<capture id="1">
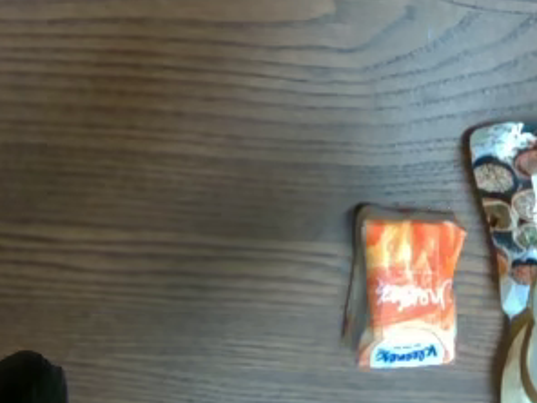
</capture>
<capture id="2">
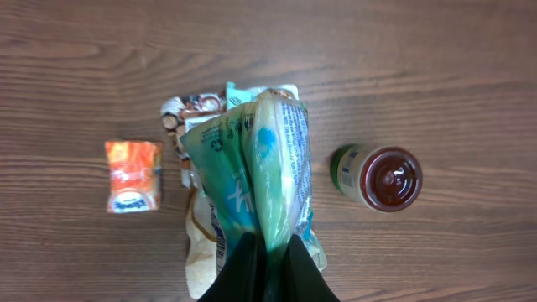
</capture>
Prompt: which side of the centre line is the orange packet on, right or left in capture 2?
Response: Left.

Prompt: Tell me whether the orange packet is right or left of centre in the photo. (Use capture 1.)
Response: Right.

